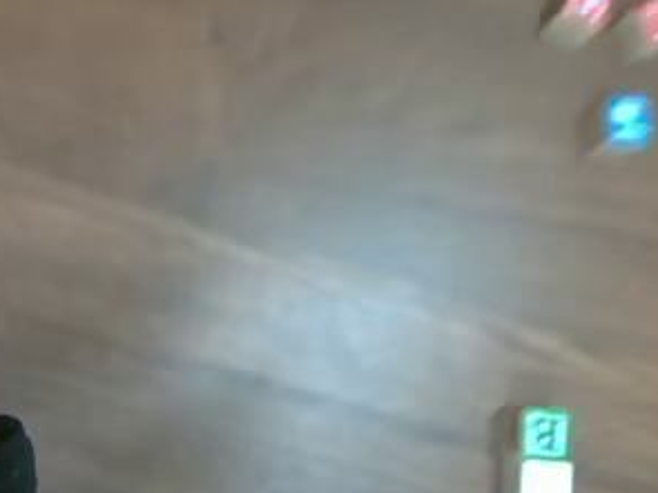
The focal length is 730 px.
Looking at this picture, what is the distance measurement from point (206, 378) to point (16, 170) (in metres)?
0.152

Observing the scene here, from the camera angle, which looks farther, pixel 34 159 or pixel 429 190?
pixel 429 190

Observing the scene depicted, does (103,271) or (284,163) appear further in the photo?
(284,163)

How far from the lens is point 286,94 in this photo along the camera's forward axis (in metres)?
0.442

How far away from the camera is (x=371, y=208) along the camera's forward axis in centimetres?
44.0

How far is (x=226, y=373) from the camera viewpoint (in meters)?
0.410

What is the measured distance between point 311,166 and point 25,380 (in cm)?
19.1

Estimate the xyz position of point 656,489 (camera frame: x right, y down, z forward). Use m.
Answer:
(0.207, 0.153, 0.445)

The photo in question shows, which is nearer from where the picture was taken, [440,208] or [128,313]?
[128,313]

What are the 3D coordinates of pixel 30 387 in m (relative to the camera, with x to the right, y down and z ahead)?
(-0.152, 0.071, 0.392)

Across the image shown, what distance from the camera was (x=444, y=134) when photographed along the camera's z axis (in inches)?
17.99

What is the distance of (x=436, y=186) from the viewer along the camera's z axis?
45.0 cm

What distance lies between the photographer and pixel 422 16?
468mm

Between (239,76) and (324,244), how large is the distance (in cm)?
11.3

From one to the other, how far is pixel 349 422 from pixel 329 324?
56 millimetres

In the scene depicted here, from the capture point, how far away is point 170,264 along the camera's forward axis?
41.4 centimetres

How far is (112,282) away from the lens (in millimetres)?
407

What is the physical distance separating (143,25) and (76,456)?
24.2 cm

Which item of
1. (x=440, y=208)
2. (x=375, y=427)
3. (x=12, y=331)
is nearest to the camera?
(x=12, y=331)

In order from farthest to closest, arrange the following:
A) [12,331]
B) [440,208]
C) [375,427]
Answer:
1. [440,208]
2. [375,427]
3. [12,331]

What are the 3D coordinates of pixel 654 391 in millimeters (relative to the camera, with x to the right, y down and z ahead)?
(211, 94, 456)

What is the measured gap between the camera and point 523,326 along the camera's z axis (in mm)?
446

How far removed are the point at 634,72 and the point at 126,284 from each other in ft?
1.206
